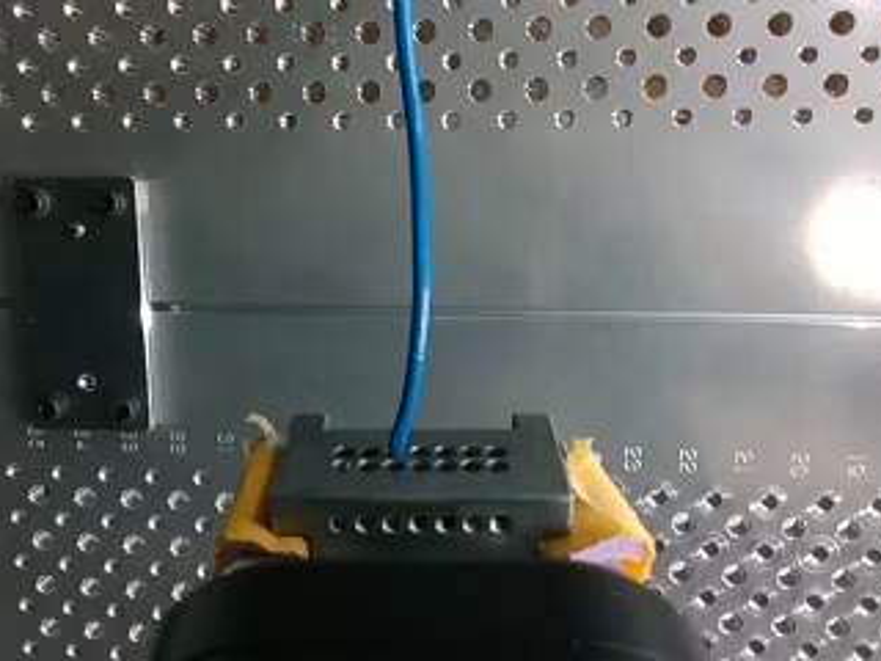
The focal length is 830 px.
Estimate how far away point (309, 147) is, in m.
0.31
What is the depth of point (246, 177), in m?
0.31
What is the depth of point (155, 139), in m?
0.31
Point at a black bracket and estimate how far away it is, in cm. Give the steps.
Location: (75, 213)
Opposite edges: (71, 180), (93, 427)
Apparent size = sqrt((93 - 71)^2 + (427 - 180)^2) = 248 px
Physical size: about 9.7 cm
Distance = focal length * physical size / apparent size = 830 * 9.7 / 248 = 32.5 cm
